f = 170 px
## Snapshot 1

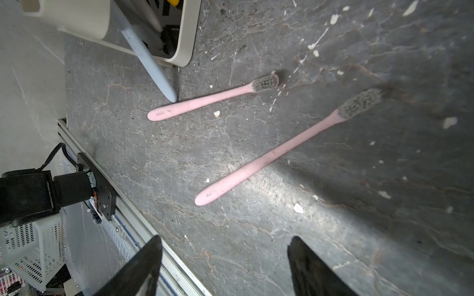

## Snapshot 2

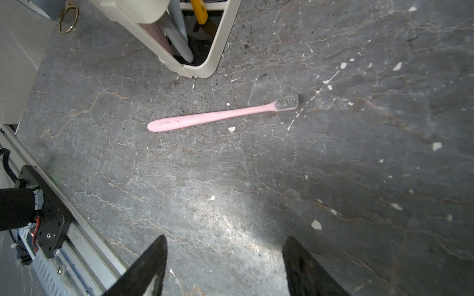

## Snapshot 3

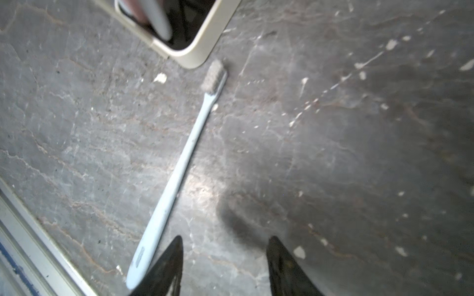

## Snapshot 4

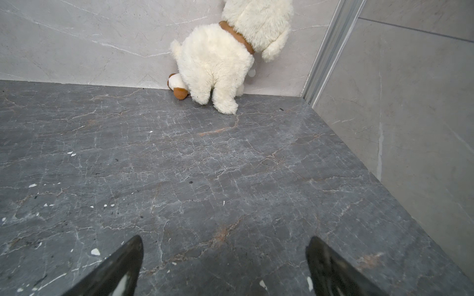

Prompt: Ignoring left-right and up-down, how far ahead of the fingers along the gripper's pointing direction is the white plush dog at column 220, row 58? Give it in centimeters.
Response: 26.5 centimetres

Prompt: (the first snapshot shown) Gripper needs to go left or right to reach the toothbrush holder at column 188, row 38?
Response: left

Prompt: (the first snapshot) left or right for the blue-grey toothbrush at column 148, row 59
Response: left

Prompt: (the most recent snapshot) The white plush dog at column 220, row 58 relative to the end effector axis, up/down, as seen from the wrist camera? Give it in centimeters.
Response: up: 8.9 centimetres

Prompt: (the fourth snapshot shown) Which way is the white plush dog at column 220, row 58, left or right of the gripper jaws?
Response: left

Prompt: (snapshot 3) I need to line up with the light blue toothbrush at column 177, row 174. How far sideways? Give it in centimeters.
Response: left: 4.2 centimetres

